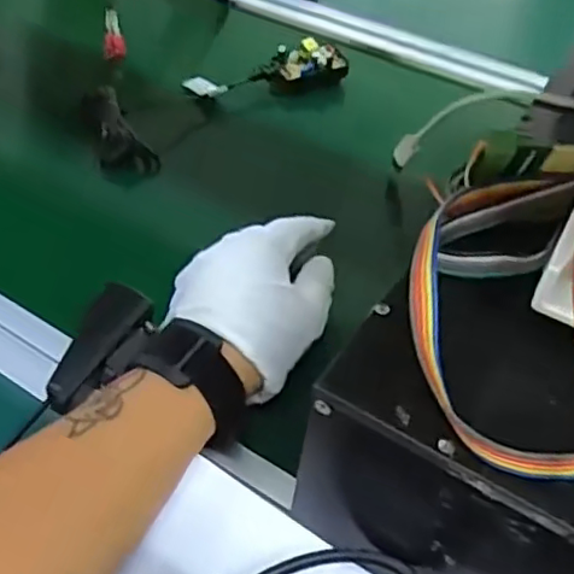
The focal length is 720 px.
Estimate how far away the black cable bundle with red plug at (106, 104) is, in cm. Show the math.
Endpoints: (106, 8), (154, 174)
Physical size ≈ 13.5 cm
Size in pixels = √((154 − 106)² + (174 − 8)²) = 173 px
Depth = focal length × physical size / size in pixels = 720 × 13.5 / 173 = 56.2 cm
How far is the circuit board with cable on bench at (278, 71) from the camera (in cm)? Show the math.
Endpoints: (195, 97), (340, 50)
Physical size ≈ 12.3 cm
Size in pixels = √((340 − 195)² + (97 − 50)²) = 152 px
Depth = focal length × physical size / size in pixels = 720 × 12.3 / 152 = 58.3 cm
